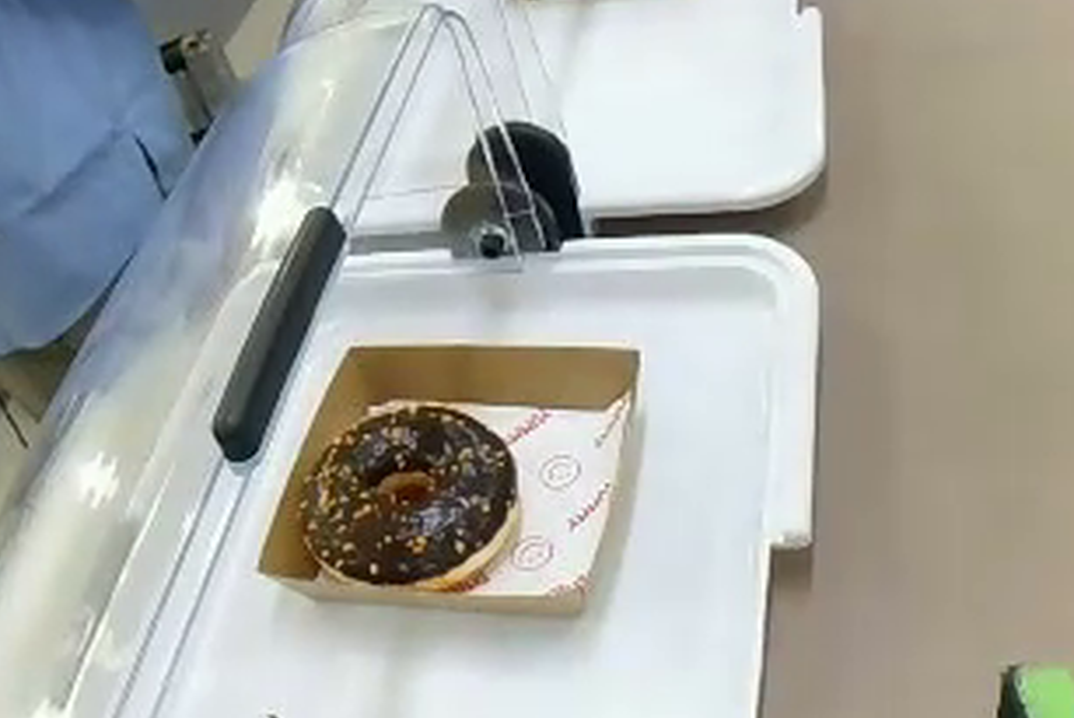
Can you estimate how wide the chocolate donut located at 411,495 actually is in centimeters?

9.4

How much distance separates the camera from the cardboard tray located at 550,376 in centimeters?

58.4

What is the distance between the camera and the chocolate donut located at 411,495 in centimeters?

54.2

